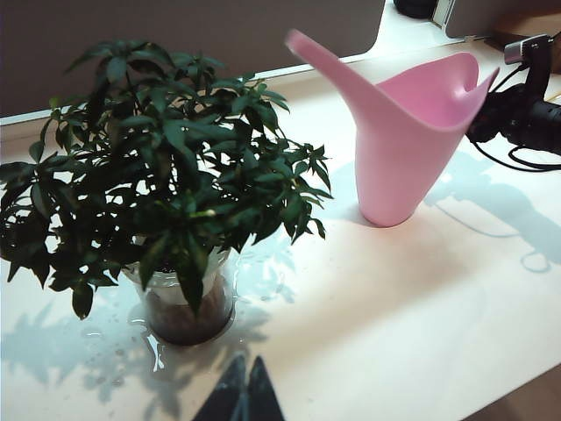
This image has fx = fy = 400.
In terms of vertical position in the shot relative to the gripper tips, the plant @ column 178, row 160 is further up.
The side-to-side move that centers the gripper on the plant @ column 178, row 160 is 5.3 centimeters left.
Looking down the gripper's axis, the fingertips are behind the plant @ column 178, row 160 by 14.2 centimeters.
